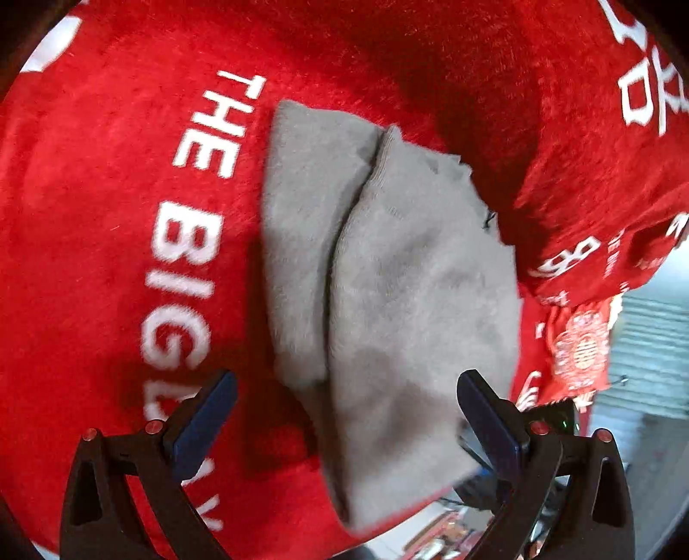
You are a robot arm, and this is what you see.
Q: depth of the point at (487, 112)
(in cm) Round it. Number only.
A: 16
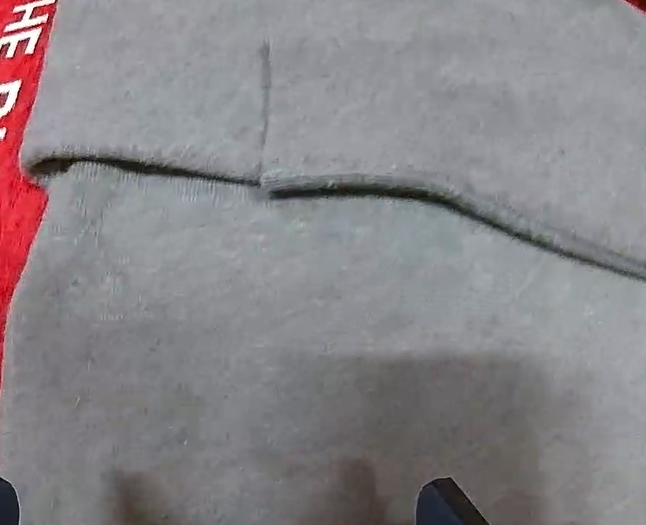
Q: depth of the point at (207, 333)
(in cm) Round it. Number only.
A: 17
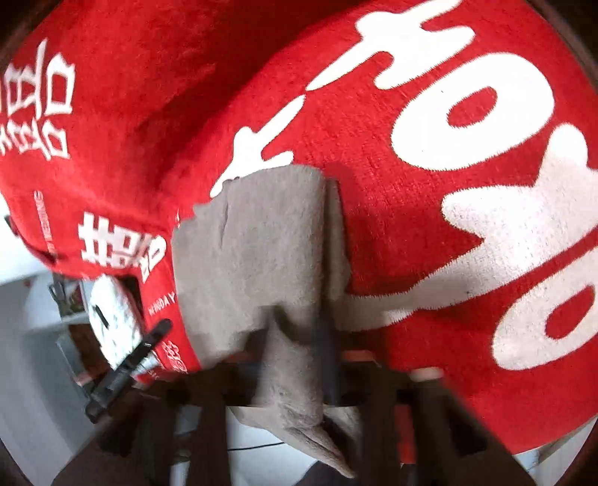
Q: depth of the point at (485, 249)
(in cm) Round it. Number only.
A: 10
